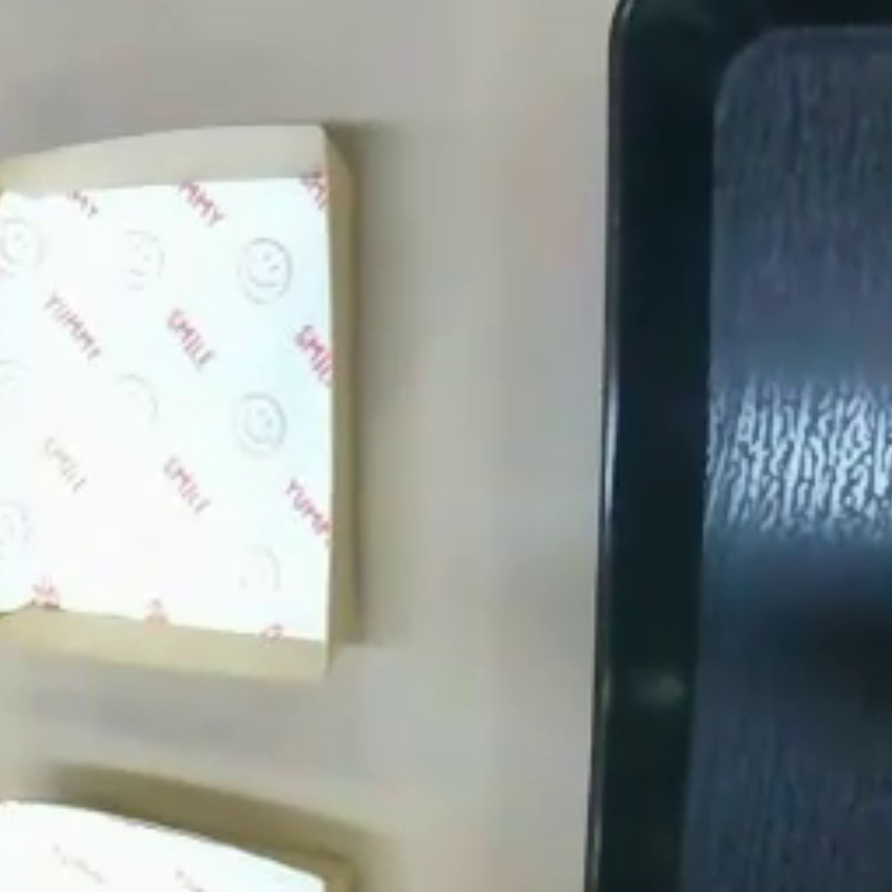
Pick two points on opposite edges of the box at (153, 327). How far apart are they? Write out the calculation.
Real size: about 15.8 cm
Endpoints: (153, 138), (153, 662)
Size in pixels = 662 - 138 = 524 px
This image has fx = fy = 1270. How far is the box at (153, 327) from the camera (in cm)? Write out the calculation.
Distance from the camera = focal length * real size / size in pixels = 1270 * 15.8 / 524 = 38.3 cm
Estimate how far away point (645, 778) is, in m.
0.310
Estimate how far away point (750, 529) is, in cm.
29.8
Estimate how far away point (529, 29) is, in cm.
29.8
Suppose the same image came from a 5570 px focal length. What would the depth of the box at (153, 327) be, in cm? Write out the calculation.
Distance from the camera = focal length * real size / size in pixels = 5570 * 15.8 / 524 = 168.0 cm
